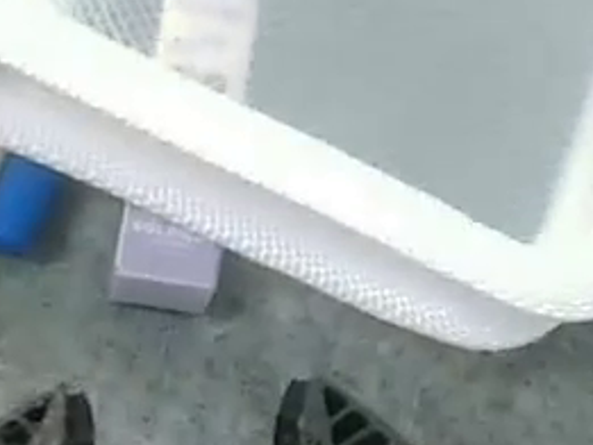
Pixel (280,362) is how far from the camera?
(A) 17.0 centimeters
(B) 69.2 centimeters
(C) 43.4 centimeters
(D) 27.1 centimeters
(A) 17.0 centimeters

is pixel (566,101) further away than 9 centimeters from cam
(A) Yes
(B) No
(A) Yes

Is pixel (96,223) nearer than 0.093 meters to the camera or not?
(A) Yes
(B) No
(B) No

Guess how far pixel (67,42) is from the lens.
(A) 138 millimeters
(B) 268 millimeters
(A) 138 millimeters

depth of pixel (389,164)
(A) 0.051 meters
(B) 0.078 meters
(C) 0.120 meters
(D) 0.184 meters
(D) 0.184 meters

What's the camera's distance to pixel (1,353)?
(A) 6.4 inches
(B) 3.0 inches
(A) 6.4 inches

